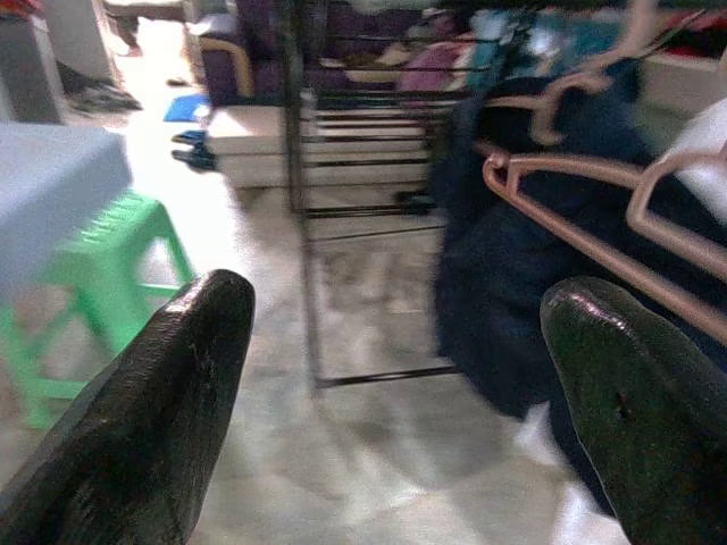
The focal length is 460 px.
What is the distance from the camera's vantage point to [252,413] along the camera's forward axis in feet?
3.261

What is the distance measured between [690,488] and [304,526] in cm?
89.5

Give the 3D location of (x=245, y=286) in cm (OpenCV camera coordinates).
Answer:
(-2.5, 0.3, 9.5)

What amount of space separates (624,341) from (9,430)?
3.923ft

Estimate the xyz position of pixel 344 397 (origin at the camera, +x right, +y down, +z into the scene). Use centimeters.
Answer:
(-5.4, 28.8, 104.3)

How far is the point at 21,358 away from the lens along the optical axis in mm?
898

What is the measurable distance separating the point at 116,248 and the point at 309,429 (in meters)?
0.522

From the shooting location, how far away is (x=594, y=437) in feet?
0.268

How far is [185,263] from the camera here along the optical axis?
1.056 meters

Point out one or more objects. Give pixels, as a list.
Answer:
- hanger [591,244]

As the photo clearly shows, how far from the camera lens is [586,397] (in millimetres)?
84

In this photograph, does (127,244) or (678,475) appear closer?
(678,475)

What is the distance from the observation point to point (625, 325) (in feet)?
0.244

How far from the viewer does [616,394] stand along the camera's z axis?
7.5 cm

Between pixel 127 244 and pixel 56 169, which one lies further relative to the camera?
pixel 127 244

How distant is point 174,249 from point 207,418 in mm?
1030

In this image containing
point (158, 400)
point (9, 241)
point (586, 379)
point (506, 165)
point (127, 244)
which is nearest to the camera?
point (158, 400)

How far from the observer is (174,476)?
0.216 ft
